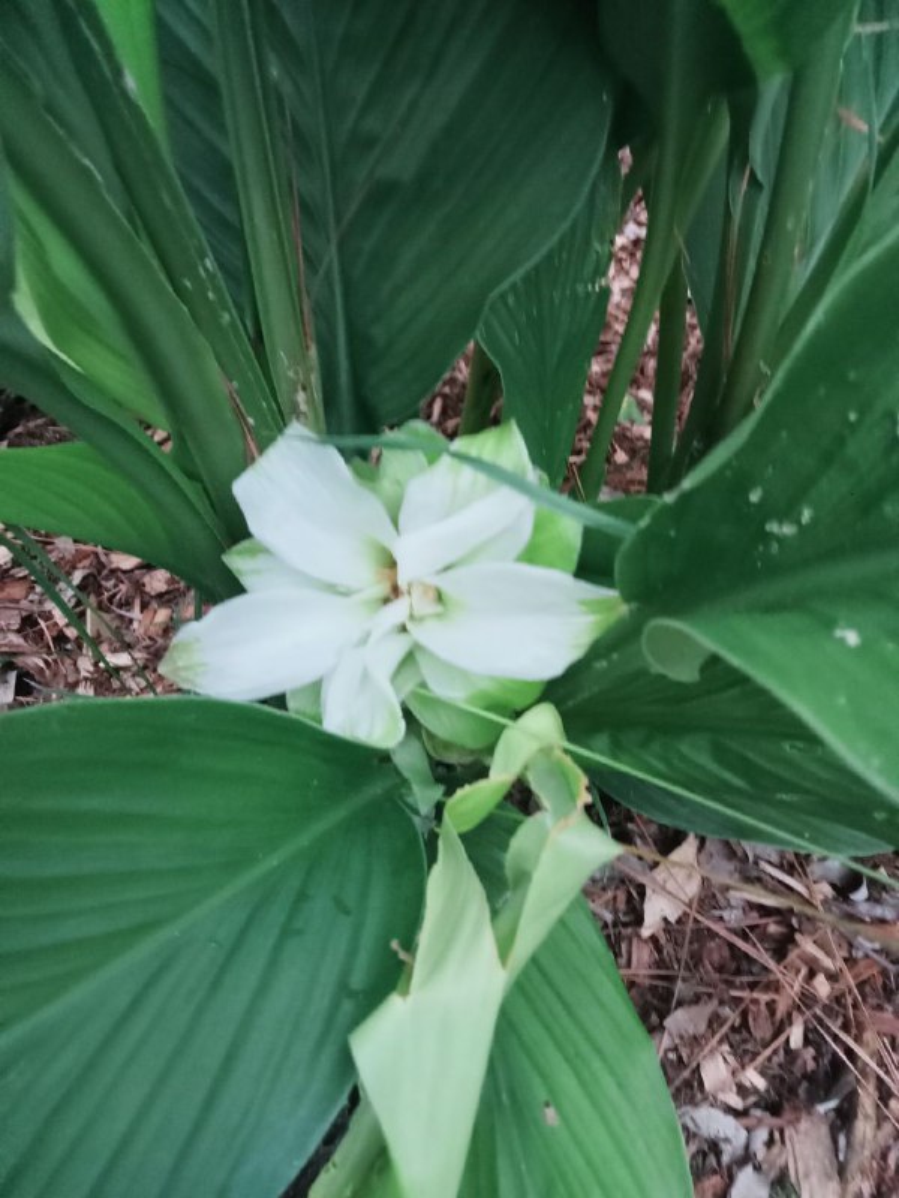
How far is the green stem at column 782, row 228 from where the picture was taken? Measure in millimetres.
501
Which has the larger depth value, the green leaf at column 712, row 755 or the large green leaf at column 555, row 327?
large green leaf
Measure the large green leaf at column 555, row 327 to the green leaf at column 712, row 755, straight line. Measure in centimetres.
19.2
